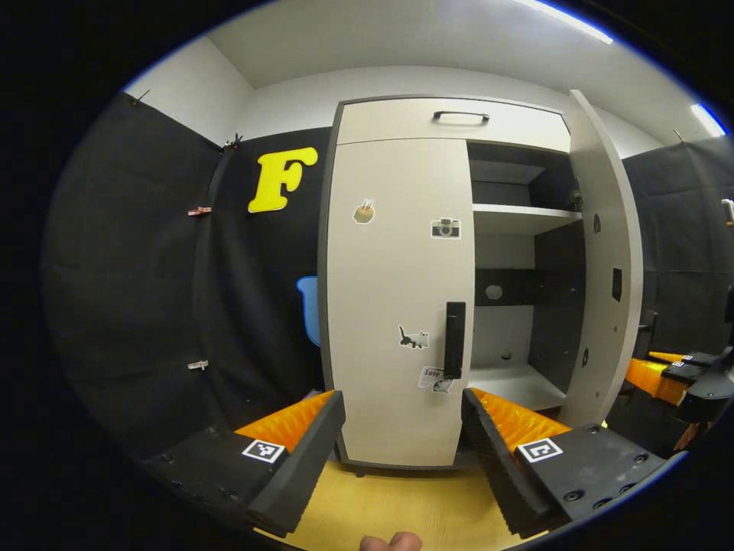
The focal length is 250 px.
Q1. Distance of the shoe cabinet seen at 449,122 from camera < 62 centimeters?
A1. Yes

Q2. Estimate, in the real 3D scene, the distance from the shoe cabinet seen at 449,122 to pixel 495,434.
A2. 55.3 centimeters

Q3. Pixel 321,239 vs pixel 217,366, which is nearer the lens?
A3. Pixel 321,239

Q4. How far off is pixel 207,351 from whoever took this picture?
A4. 86.3 centimeters

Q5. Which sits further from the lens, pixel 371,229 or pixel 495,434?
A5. Pixel 371,229

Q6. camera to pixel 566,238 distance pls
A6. 43.6 centimeters

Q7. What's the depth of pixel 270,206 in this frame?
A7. 92.1 centimeters

